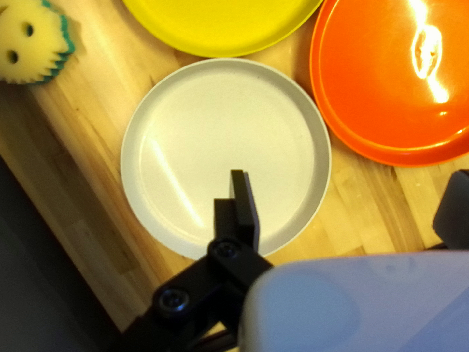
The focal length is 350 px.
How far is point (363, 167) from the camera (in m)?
0.428
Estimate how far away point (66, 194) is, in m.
0.463
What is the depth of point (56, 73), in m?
0.414
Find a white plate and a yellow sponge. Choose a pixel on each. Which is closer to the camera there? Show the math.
White plate: at (215, 143), depth: about 42.8 cm
Yellow sponge: at (14, 42), depth: about 37.4 cm
Depths: 37.4 < 42.8
Answer: yellow sponge
